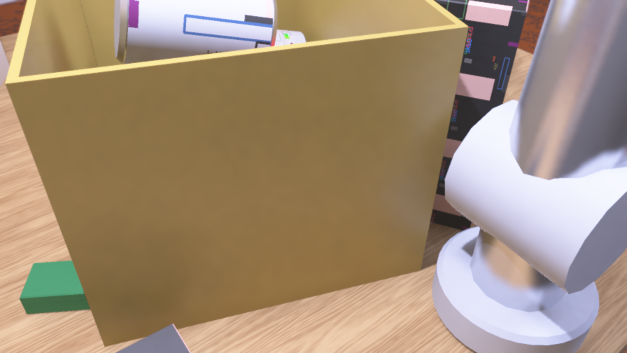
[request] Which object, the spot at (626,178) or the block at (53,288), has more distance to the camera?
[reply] block at (53,288)
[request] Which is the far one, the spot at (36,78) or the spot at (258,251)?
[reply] spot at (258,251)
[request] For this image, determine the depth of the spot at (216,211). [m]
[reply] 0.360
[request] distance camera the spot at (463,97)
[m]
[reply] 0.430
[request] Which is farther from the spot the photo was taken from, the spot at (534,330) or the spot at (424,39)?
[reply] spot at (534,330)
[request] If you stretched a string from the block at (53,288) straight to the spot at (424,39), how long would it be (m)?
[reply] 0.331
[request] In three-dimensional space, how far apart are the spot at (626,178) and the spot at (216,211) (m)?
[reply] 0.249
